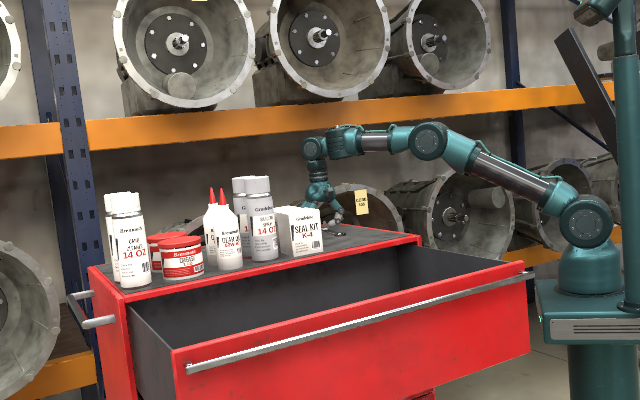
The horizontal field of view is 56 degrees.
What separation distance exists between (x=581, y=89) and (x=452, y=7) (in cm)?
73.8

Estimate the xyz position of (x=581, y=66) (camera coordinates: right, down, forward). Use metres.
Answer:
(1.178, -0.601, 2.697)

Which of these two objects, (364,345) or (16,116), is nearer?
(364,345)

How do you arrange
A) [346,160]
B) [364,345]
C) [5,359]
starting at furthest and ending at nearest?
[346,160] → [5,359] → [364,345]

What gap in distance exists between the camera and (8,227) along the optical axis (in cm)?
264.5

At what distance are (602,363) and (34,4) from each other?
2.554 m

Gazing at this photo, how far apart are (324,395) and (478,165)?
819mm

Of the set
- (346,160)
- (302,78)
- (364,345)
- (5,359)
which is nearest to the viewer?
(364,345)

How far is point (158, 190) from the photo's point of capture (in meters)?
2.950

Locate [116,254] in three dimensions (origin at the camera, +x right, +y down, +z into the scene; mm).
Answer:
(-449, 120, 1321)

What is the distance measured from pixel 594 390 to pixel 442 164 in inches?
93.40

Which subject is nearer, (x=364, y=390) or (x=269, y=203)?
(x=364, y=390)

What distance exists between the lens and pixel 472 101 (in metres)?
2.690

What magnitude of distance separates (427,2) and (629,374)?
1602 mm

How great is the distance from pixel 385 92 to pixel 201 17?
2.913 feet

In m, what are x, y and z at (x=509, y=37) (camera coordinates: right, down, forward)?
(1.237, -1.061, 3.909)

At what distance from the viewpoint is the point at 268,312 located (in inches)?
59.53

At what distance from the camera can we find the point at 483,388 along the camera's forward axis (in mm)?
2873

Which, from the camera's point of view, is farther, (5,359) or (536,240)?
(536,240)

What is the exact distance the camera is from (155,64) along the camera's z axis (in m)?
1.982

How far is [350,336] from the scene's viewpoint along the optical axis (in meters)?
1.085

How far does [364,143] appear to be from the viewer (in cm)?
174.1

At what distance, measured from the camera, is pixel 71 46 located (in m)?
1.899
